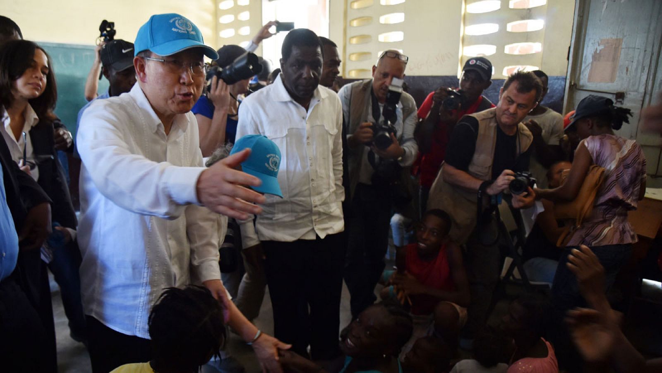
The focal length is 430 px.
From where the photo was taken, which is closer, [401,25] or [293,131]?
[293,131]

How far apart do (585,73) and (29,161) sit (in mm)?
4407

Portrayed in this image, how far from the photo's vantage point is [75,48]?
5.58 meters

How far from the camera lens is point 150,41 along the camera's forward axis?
1210 mm

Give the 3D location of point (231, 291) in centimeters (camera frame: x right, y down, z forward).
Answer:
(-68, 71, 290)

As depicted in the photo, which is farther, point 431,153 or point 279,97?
point 431,153

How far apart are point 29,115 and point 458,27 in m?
4.31

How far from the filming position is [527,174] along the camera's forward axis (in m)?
2.37

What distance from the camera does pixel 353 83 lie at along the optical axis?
289 cm

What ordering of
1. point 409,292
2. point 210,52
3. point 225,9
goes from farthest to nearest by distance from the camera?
point 225,9, point 409,292, point 210,52

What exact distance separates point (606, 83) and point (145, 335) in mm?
4248

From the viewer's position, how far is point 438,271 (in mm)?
2654

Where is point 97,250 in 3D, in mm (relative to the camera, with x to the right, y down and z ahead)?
(-702, 191, 1278)

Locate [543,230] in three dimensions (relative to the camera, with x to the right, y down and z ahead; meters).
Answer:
(1.47, 0.30, 2.93)

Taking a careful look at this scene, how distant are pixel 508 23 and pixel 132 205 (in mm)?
4562

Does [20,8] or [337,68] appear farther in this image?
[20,8]

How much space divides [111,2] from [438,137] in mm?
5478

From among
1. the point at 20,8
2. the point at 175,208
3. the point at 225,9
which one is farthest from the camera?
the point at 225,9

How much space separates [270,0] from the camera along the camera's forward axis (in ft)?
23.5

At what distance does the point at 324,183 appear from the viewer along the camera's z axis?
2.13m

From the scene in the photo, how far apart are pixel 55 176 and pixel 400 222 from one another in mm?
2709

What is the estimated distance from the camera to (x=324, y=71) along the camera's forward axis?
2.99m

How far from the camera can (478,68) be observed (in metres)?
3.07
